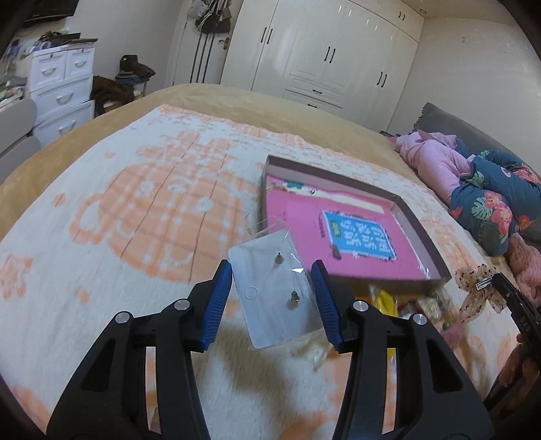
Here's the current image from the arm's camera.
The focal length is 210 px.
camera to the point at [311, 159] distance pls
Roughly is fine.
approx. 478mm
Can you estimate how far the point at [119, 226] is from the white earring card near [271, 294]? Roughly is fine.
approx. 187mm
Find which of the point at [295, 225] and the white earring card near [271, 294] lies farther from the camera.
the point at [295, 225]
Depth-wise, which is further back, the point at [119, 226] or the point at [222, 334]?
the point at [119, 226]
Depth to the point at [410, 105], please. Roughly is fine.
approx. 2002mm
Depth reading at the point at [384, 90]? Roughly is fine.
approx. 2140mm
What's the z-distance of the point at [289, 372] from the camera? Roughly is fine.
approx. 127mm
